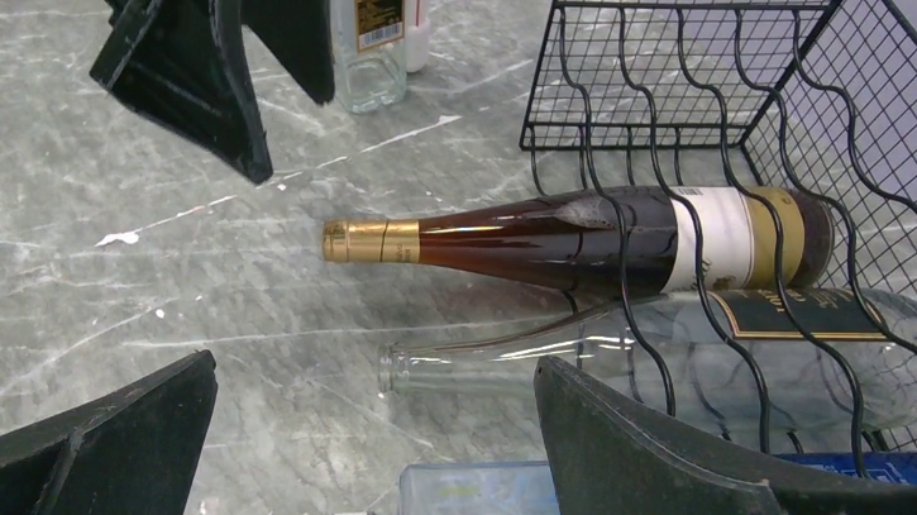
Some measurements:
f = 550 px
Imagine looking back at the camera from the far side of the scene. Would the gold foil cap at (358,241) be on your left or right compared to the bottle at (541,241)? Answer: Right
Which edge should a side-to-side scan start from, left or right, if the bottle at (541,241) is meant to come after the gold foil cap at (358,241)? Answer: Left
